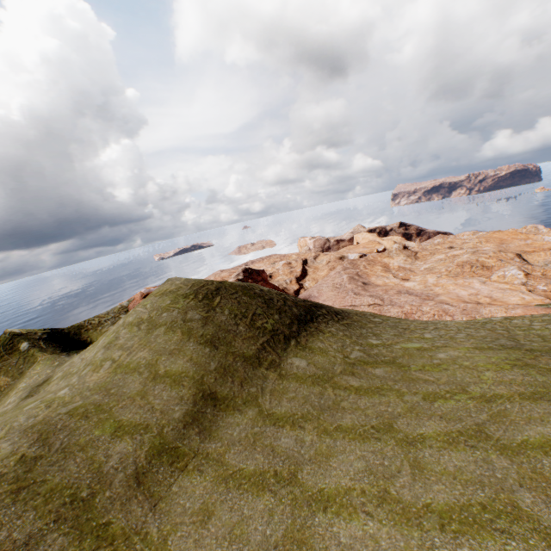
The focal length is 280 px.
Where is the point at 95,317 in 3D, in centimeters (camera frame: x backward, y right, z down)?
(-3700, -2411, 561)

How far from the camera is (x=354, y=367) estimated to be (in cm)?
1608

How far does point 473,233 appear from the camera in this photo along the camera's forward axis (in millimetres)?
69312

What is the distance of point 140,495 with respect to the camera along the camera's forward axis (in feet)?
31.1

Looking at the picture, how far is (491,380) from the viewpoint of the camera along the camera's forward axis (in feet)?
41.7

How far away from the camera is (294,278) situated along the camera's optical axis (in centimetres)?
5838

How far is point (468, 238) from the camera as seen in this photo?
58.2 meters

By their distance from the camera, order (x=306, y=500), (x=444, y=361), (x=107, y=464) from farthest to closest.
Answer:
(x=444, y=361)
(x=107, y=464)
(x=306, y=500)

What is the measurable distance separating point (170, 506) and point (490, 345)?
1887 cm

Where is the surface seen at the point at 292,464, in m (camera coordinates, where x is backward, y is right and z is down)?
(-10.00, 0.61, 6.86)

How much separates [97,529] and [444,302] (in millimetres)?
31860

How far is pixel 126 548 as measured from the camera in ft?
26.4

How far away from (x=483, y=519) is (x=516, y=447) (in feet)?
10.8

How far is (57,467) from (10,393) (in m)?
19.7

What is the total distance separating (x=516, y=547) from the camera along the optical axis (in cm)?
586

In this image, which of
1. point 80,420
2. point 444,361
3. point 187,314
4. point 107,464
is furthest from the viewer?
point 187,314

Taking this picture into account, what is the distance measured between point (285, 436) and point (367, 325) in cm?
1628

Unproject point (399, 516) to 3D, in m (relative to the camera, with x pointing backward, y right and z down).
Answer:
(-7.33, 3.29, 6.42)

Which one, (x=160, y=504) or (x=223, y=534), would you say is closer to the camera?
(x=223, y=534)

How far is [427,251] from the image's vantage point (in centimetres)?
5538

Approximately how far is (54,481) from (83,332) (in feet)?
94.7

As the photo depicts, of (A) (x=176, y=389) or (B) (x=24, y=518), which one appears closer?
(B) (x=24, y=518)

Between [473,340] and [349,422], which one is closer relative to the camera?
[349,422]
